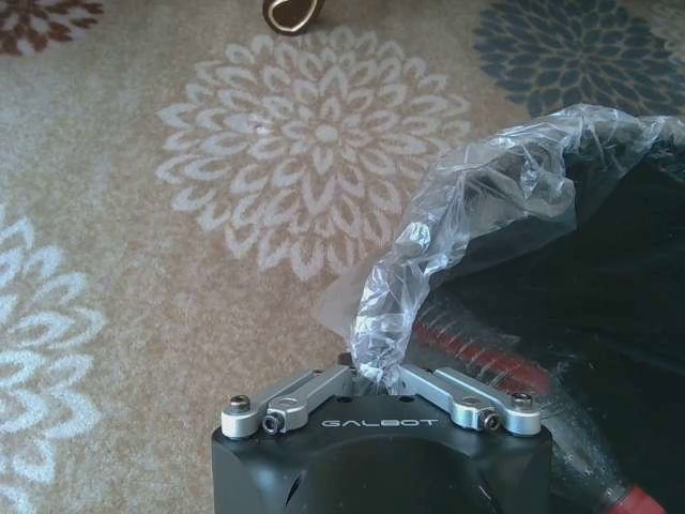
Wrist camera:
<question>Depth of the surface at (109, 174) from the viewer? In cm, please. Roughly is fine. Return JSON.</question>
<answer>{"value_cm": 53}</answer>
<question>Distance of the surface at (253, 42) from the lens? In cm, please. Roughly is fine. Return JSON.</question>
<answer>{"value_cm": 64}</answer>
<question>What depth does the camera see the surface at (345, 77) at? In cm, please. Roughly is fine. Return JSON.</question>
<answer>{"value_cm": 63}</answer>
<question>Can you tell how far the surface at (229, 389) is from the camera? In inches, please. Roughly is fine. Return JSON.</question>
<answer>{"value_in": 17}</answer>
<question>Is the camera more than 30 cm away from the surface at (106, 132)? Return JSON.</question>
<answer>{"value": true}</answer>
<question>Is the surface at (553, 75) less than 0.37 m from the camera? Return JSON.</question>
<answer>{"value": false}</answer>
